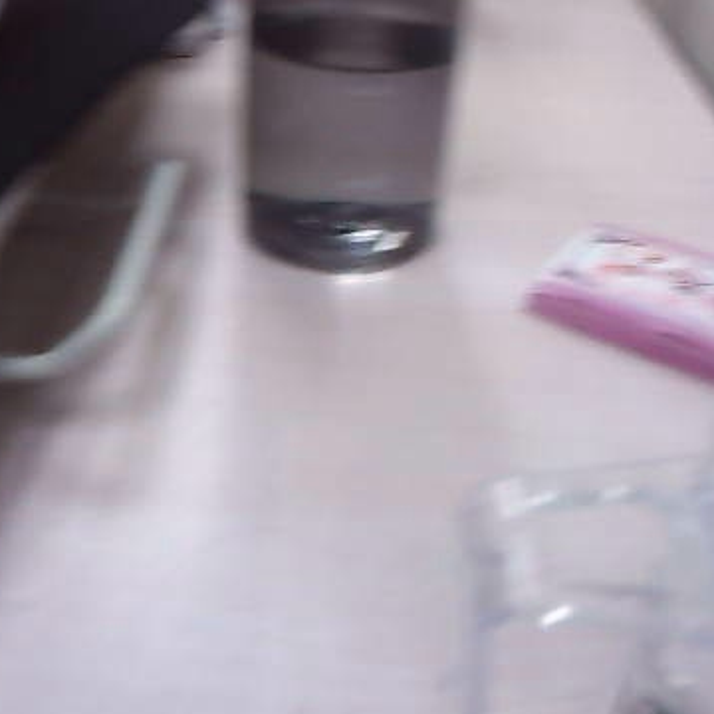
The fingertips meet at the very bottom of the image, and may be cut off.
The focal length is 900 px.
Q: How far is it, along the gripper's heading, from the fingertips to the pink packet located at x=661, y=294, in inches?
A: ~7.3 inches
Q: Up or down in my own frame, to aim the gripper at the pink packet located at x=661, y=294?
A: down
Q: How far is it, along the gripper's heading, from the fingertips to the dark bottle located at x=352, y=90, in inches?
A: ~7.9 inches
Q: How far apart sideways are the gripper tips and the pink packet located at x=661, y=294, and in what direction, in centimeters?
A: 9.7 centimeters right
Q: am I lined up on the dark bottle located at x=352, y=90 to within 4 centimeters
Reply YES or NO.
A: YES
